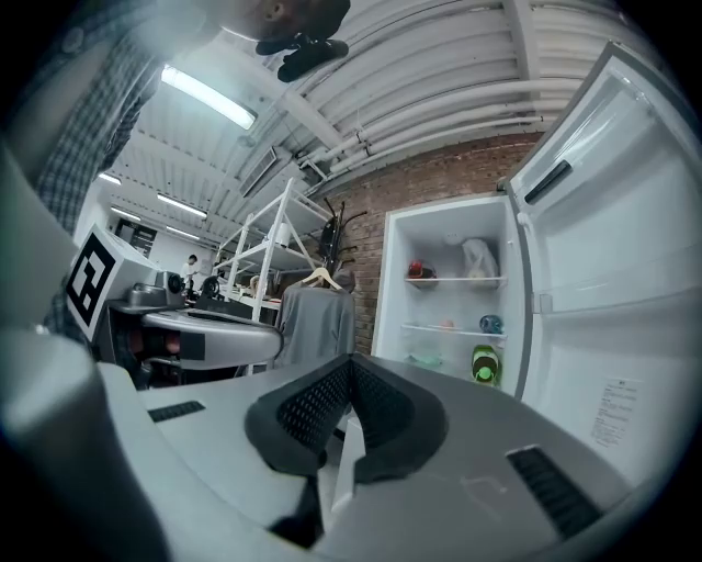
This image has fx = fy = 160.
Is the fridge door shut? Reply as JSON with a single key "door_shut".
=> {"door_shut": false}
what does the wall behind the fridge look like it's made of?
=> It looks like it's made of reddish-brown brick.
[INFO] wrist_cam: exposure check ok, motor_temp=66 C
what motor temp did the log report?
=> 66 C
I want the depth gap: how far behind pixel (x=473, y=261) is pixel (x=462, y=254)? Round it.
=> 13 centimeters
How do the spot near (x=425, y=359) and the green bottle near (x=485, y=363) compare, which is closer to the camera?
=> the green bottle
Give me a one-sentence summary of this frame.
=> A fisheye view over a grey gripper with black pads shows an open white fridge holding a few items, with a grey garment, white shelving and a brick wall in a workshop-like room.
